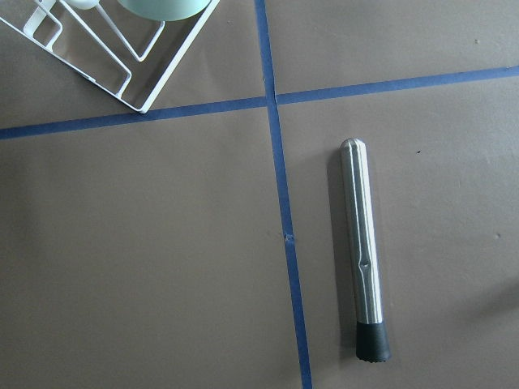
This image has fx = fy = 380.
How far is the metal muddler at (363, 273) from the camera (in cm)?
35.1
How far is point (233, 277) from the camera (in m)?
0.365
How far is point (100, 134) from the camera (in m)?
0.358
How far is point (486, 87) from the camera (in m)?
0.367
